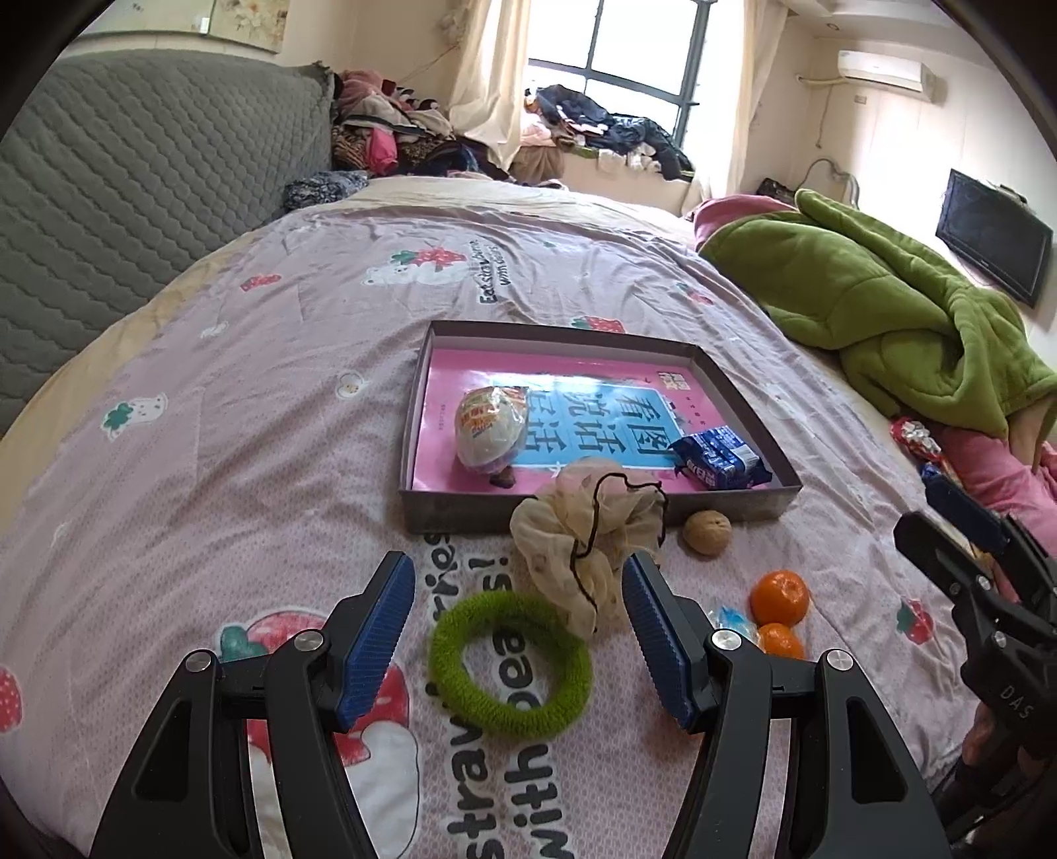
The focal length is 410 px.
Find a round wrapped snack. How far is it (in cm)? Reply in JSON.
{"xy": [493, 427], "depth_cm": 24.6}
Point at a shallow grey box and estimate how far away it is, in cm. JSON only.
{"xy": [462, 511], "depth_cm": 23.3}
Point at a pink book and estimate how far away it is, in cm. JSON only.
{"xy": [455, 376], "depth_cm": 36.0}
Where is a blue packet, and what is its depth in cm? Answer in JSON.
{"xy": [719, 456], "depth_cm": 28.8}
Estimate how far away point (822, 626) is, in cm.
21.0
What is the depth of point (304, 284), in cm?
46.6
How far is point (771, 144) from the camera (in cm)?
195.4
